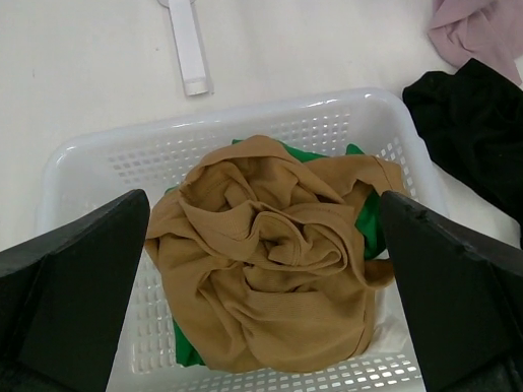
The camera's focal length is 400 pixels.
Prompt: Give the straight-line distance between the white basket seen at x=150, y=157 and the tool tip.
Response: Distance is 28.3 cm.

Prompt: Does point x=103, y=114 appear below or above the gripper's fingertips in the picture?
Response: In the picture, point x=103, y=114 is above the gripper's fingertips.

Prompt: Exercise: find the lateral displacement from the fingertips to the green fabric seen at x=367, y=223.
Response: For the green fabric seen at x=367, y=223: 8.8 cm right.

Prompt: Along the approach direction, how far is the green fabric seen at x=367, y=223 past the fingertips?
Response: About 10.3 cm, forward only.

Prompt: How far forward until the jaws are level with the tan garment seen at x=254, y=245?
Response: Estimated 6.1 cm.

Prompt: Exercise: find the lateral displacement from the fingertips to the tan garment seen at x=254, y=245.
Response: Close to 1.3 cm left.

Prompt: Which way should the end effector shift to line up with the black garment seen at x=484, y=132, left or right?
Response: Pretty sure it's right.

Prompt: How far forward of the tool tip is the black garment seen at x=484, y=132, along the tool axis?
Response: Roughly 20.6 cm ahead of the tips.

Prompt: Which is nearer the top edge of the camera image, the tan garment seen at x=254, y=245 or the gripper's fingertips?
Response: The gripper's fingertips are nearer the top of the camera image than the tan garment seen at x=254, y=245.

